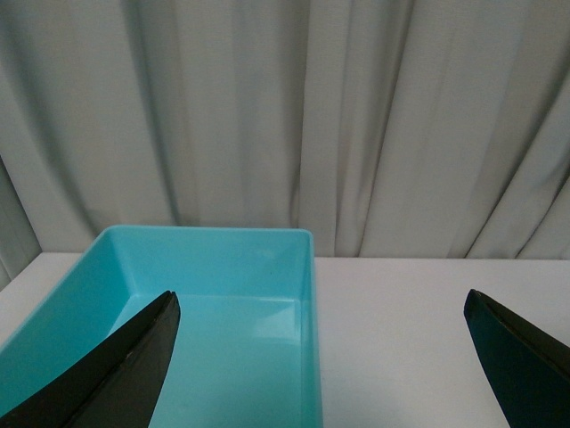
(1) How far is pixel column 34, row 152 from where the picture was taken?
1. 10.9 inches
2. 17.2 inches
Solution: 2. 17.2 inches
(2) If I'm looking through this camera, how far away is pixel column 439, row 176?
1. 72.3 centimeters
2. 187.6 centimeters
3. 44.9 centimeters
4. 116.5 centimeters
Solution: 3. 44.9 centimeters
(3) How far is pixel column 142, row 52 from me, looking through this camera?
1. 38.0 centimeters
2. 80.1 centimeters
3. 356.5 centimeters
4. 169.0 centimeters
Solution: 1. 38.0 centimeters
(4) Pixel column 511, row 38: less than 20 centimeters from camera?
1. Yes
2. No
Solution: 2. No
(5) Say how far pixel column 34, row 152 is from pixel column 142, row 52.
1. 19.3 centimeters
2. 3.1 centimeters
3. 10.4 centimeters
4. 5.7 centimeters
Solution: 1. 19.3 centimeters
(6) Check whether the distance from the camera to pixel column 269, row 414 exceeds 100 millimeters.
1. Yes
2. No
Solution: 1. Yes
